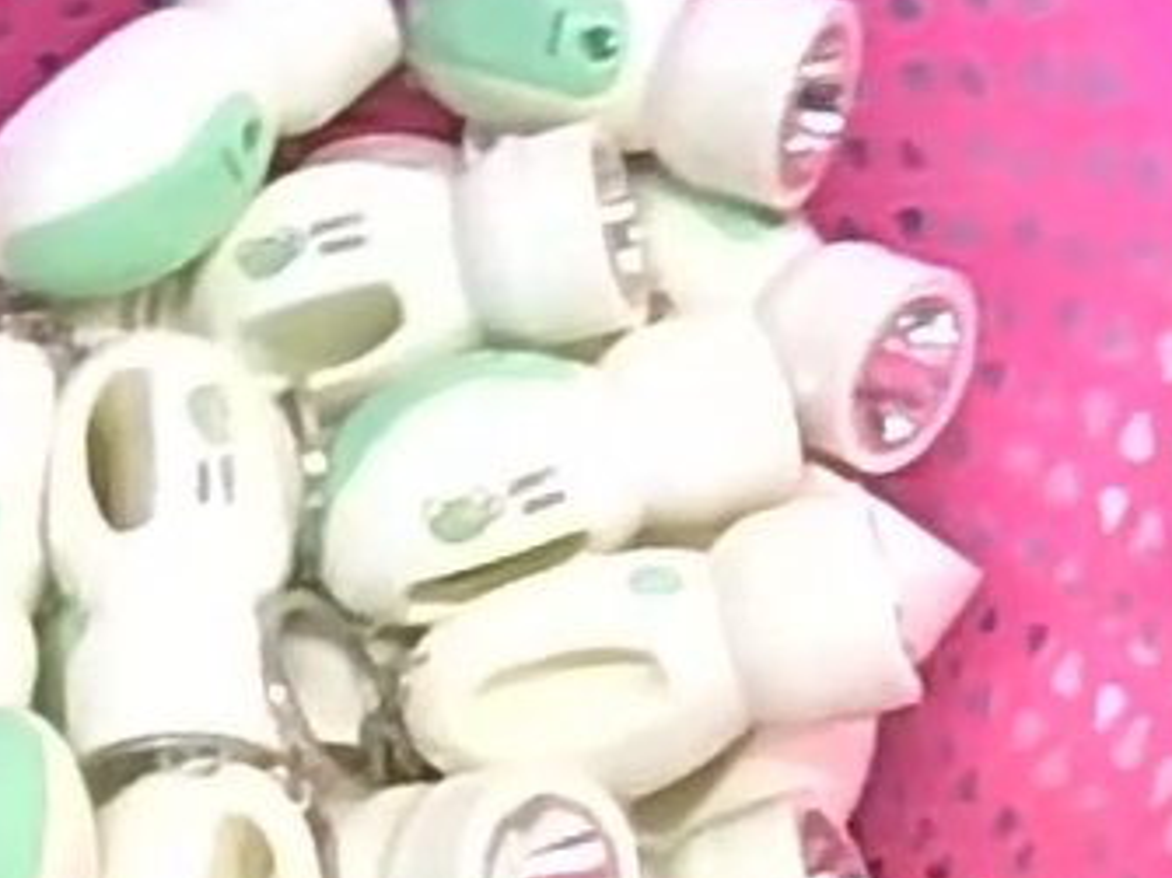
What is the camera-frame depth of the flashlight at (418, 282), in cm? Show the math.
Edges: (186, 311), (639, 221)
Actual size across the line of sight ≈ 6.5 cm
Size in the image = √((639 - 186)² + (311 - 221)²) = 462 px
Focal length ≈ 2360 px
Distance = focal length × actual size / size in the image = 2360 × 6.5 / 462 = 33.2 cm
